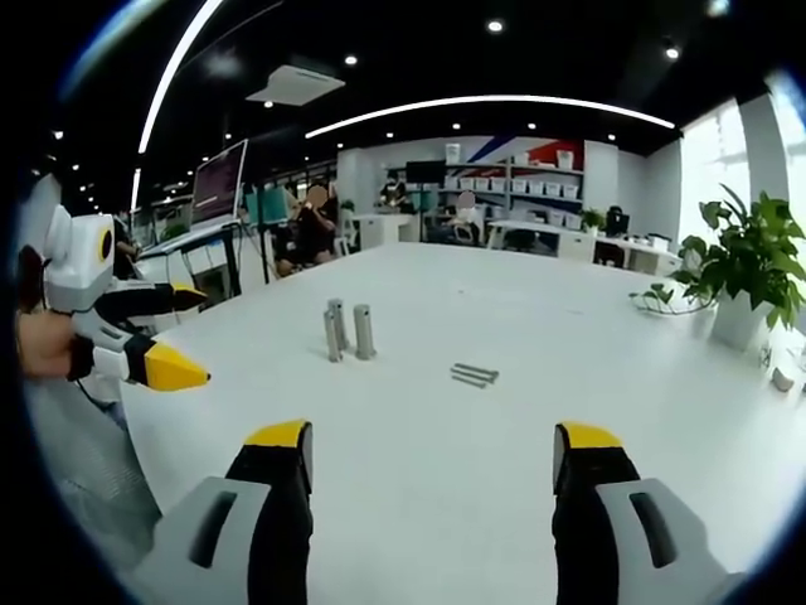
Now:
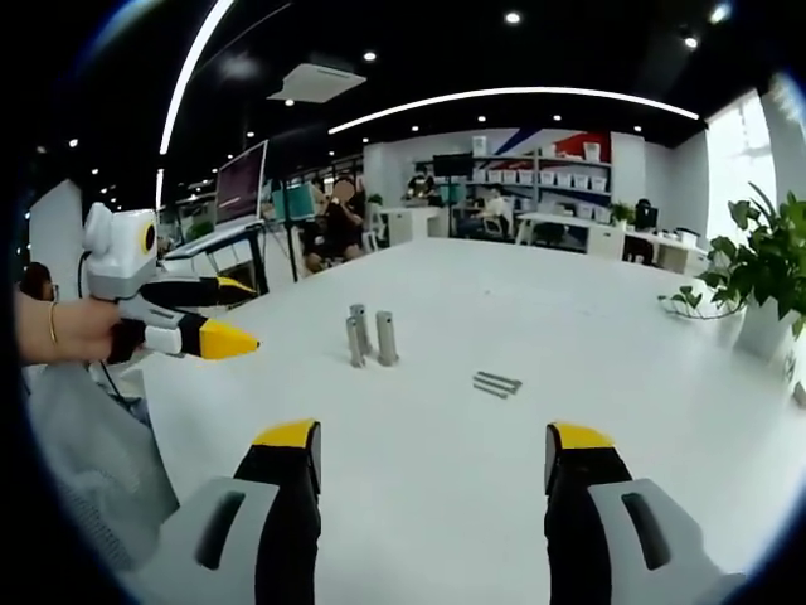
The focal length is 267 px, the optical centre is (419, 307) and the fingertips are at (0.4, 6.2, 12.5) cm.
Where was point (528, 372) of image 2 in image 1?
[505, 365]
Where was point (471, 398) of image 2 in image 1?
[451, 389]
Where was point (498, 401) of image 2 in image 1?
[477, 391]
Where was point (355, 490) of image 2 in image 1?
[343, 485]
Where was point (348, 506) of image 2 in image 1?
[337, 503]
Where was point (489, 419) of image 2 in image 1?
[470, 410]
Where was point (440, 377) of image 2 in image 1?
[418, 370]
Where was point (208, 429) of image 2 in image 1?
[190, 431]
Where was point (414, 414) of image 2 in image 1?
[396, 405]
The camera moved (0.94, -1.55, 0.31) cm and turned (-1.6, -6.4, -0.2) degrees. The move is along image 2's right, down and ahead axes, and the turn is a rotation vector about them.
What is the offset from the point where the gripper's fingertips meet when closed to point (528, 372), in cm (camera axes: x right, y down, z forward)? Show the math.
In image 1: (505, 365)
Lens distortion: too large to triangulate
Depth ≈ 29.6 cm
Right of the camera ≈ 13.0 cm
Down from the camera ≈ 7.7 cm
Offset = (right, down, depth) - fingertips = (13.0, 7.7, 29.6) - (0.4, 6.2, 12.5) = (12.6, 1.5, 17.1) cm
If I closed now, would that point be between the fingertips? no
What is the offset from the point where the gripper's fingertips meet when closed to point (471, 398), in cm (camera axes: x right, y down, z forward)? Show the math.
In image 1: (451, 389)
Lens distortion: too large to triangulate
Depth ≈ 26.4 cm
Right of the camera ≈ 5.4 cm
Down from the camera ≈ 9.4 cm
Offset = (right, down, depth) - fingertips = (5.4, 9.4, 26.4) - (0.4, 6.2, 12.5) = (5.0, 3.2, 13.9) cm
If I closed now, would that point be between the fingertips? no
